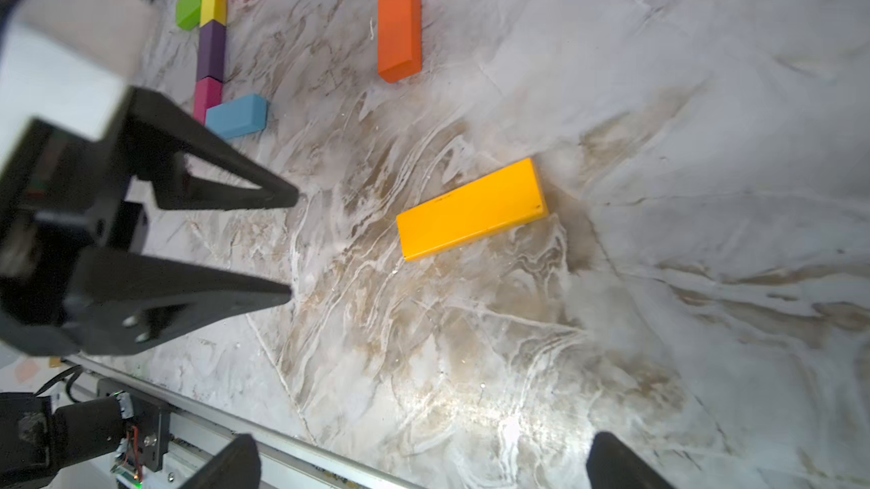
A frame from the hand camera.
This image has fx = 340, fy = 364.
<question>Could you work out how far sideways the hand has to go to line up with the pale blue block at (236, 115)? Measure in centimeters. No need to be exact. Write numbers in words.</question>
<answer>Left by nineteen centimetres</answer>
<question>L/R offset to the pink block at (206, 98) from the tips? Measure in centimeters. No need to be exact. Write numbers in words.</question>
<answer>Left by twenty-four centimetres</answer>
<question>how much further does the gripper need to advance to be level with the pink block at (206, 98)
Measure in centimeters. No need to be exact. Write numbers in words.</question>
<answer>Thirty-three centimetres</answer>
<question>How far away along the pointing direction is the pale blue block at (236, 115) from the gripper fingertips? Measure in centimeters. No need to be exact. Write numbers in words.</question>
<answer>Twenty-nine centimetres</answer>
